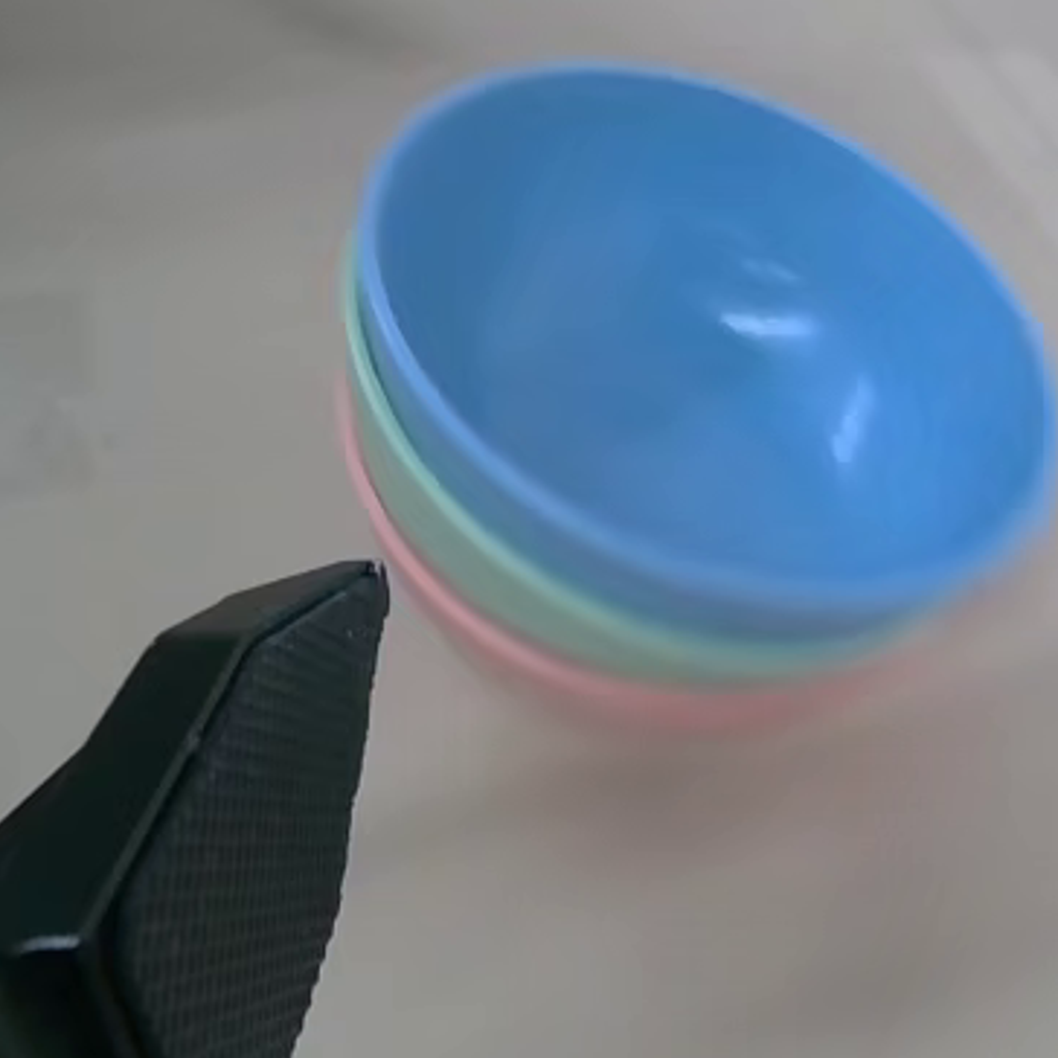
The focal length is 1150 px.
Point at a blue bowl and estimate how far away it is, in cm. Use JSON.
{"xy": [687, 347], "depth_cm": 27.8}
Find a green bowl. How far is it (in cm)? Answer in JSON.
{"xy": [481, 565], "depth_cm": 19.1}
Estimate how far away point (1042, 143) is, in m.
0.412
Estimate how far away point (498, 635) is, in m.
0.208
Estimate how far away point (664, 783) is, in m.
0.231
